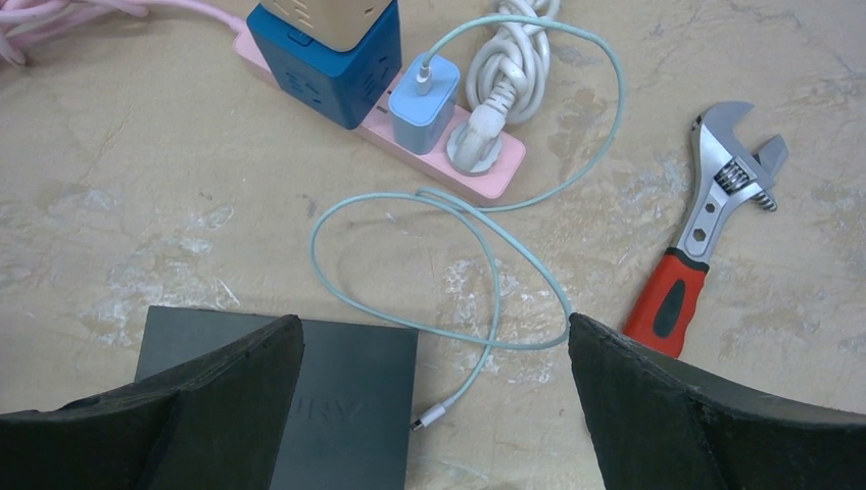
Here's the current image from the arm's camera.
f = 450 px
If a waterline drawn on the image rose steadily from its bottom edge, which of the blue block at <335, 81> or the pink adapter at <482, 189> would it reach last?
A. the blue block
B. the pink adapter
Answer:
A
Turning the picture a quarter turn clockwise, is the pink adapter at <482, 189> then above or below the blue block at <335, 81>?
A. below
B. above
Answer:
A
If a pointer moved straight across the picture from left to right, would it pass the pink adapter at <482, 189> before the blue block at <335, 81>?
A. no
B. yes
Answer:
A
Which side of the photo, top or bottom, should a crop start from so that the pink adapter at <482, 189> disappears before the blue block at <335, 81>?
A. top
B. bottom
Answer:
B
